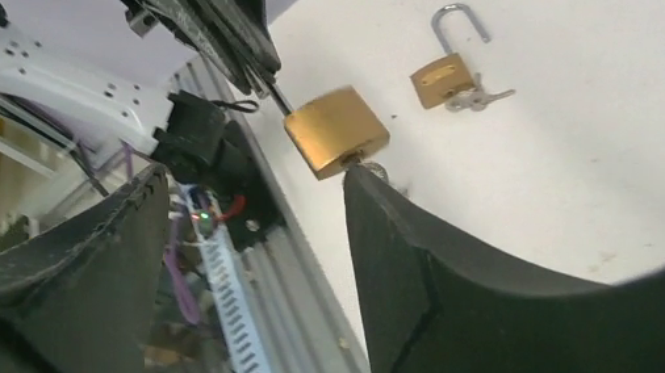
- Is the padlock near column 334, row 130 on the gripper's line, within 0.64 inches? Write 1 for yes and 0 for no.
- 0
- Would the gripper still be short of the padlock near column 334, row 130 after advancing 2.2 inches in the direction it points? Write 1 for yes and 0 for no.
- 0
